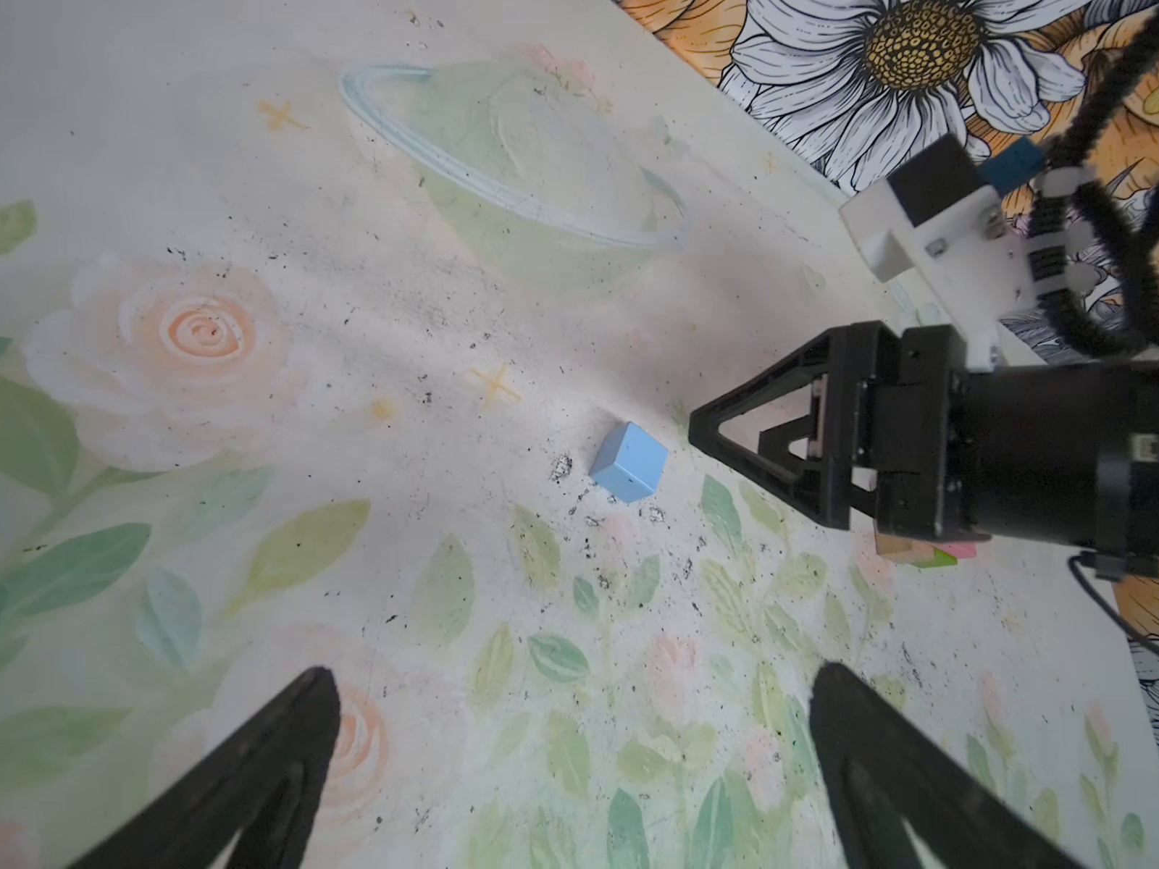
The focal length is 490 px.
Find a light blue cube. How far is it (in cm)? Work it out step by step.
Location: (631, 457)
Opposite edges: (610, 492), (650, 436)
Span in the image = √((650 - 610)² + (492 - 436)²) = 69 px
Actual span ≈ 3.9 cm
Distance from the camera = focal length · actual span / span in the image = 490 · 3.9 / 69 = 27.7 cm
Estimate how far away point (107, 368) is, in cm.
20.3
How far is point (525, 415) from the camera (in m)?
0.288
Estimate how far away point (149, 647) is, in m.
0.182
